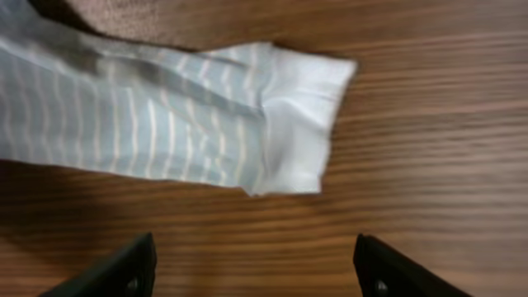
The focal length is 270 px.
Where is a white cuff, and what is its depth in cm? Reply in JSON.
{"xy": [303, 93], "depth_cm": 11.8}
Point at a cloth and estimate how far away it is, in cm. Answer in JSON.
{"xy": [215, 118], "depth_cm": 13.1}
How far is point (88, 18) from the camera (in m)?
0.116
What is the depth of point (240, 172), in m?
0.143
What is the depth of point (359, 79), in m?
0.115
